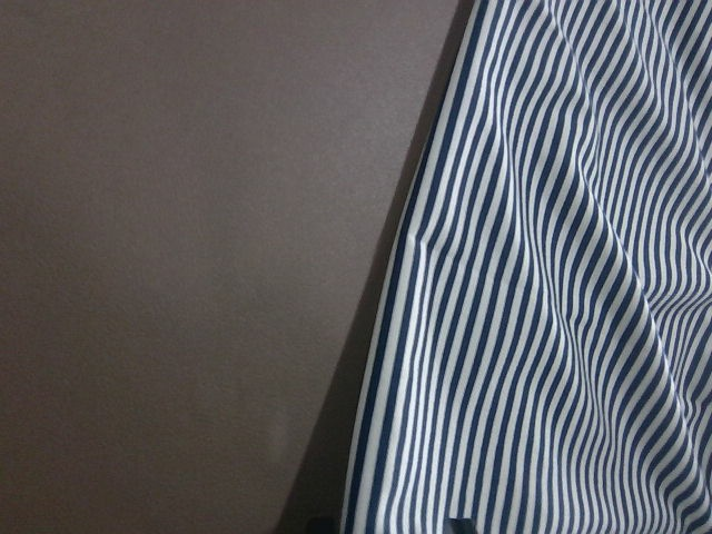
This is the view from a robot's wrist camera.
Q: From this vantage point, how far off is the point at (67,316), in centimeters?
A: 12.7
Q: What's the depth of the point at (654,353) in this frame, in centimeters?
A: 21.7
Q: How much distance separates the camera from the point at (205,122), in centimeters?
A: 14.7
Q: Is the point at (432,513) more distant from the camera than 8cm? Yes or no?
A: Yes
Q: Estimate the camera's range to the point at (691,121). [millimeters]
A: 254
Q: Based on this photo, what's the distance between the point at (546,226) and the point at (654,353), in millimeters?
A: 73
